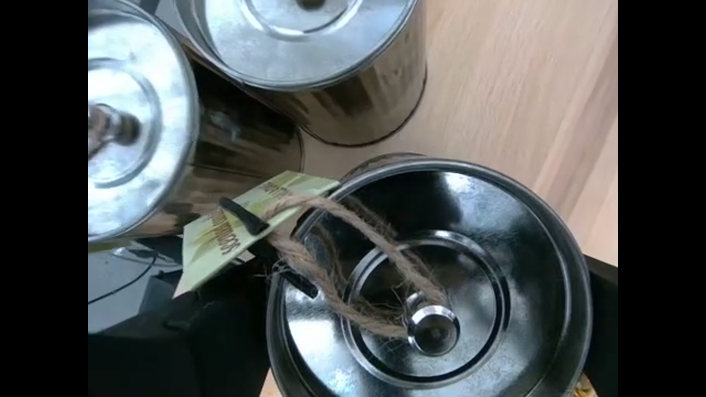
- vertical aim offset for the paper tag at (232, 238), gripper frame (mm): 21 up
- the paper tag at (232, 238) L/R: left
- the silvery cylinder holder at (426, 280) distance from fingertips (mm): 27
